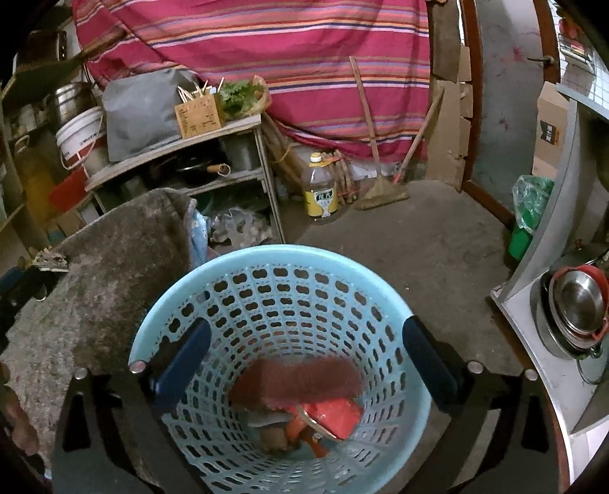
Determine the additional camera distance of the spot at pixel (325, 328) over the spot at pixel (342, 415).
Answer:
The camera's distance to the spot at pixel (325, 328) is greater than its distance to the spot at pixel (342, 415) by 2.6 in.
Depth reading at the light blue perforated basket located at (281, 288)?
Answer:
The camera is separated from the light blue perforated basket located at (281, 288) by 10.7 in.
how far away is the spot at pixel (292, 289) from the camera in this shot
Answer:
The spot at pixel (292, 289) has a depth from the camera of 10.7 in.
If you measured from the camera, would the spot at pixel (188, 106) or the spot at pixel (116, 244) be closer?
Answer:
In the depth comparison of the spot at pixel (188, 106) and the spot at pixel (116, 244), the closer one is the spot at pixel (116, 244).
